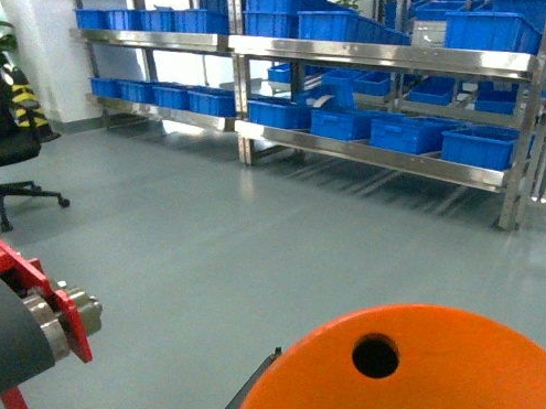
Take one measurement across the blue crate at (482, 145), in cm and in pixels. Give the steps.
Real span ≈ 37.0 cm
Endpoints: (444, 139), (514, 151)
Span in the image = sqrt((514 - 444)^2 + (151 - 139)^2) = 71 px
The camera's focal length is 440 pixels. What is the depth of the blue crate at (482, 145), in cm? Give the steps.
Distance from the camera = focal length * real span / span in the image = 440 * 37.0 / 71 = 229.3 cm
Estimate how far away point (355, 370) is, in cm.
8.6
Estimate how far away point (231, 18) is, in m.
2.94
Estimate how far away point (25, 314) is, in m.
0.50
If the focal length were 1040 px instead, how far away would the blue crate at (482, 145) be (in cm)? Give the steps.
Distance from the camera = focal length * real span / span in the image = 1040 * 37.0 / 71 = 542.0 cm
